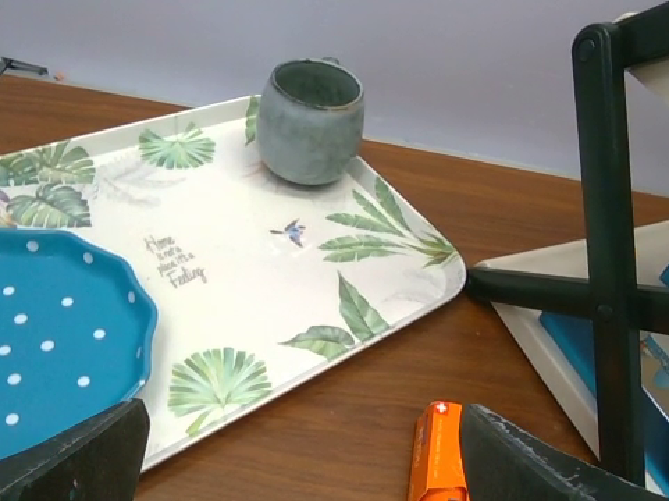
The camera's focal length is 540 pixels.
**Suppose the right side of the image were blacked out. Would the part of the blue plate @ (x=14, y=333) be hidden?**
no

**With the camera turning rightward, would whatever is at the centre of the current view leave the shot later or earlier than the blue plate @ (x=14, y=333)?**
later

